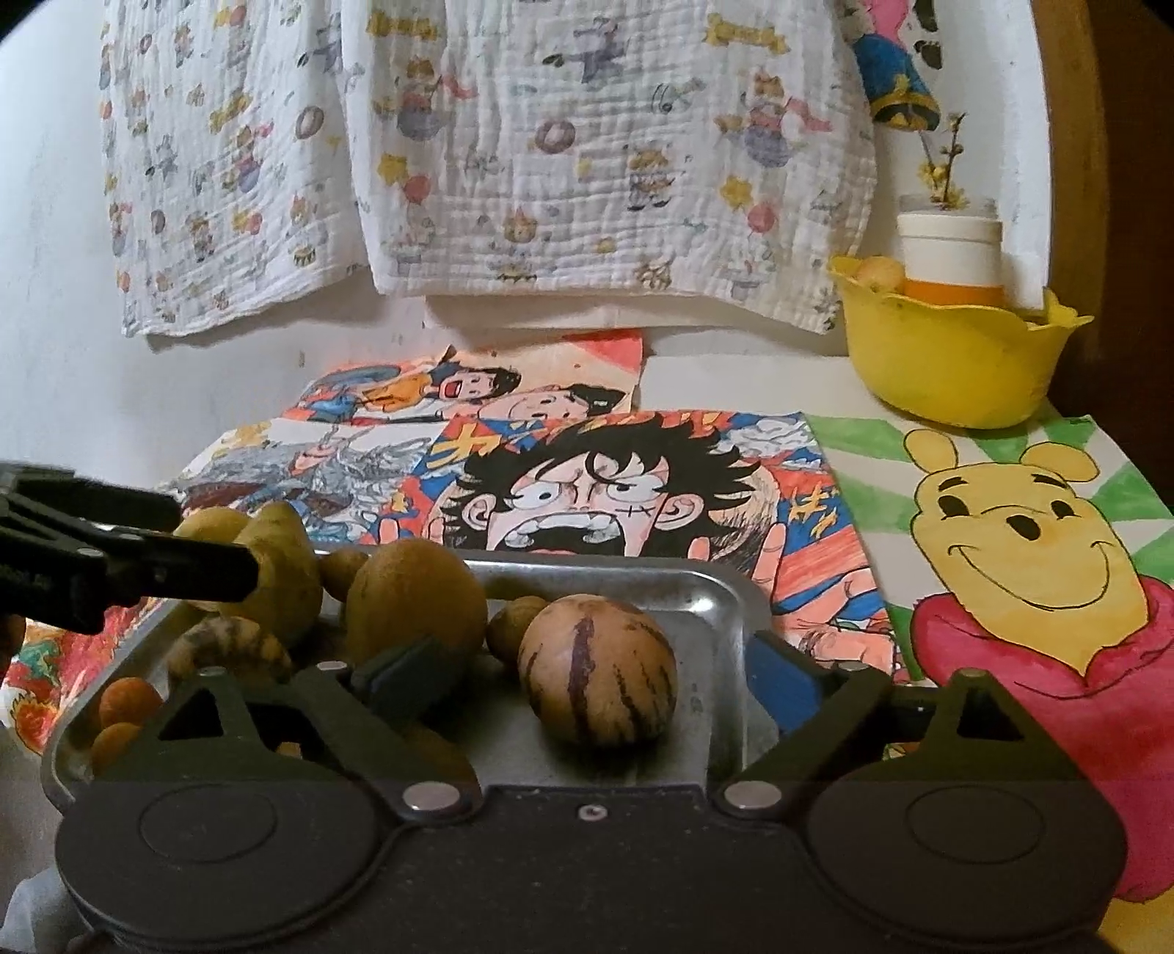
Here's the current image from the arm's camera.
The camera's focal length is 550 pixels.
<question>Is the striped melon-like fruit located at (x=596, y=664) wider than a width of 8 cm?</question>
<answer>no</answer>
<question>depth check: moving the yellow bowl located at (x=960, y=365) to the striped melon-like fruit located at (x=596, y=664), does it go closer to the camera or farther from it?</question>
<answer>closer</answer>
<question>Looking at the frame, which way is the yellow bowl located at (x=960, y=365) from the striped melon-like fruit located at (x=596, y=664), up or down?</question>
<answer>up</answer>
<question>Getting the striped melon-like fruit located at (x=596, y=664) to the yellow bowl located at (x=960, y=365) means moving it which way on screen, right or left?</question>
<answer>right</answer>
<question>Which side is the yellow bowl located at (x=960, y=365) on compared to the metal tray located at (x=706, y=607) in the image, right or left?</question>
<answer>right</answer>
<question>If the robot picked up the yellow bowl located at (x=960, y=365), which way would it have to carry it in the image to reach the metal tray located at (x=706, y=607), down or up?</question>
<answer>down</answer>
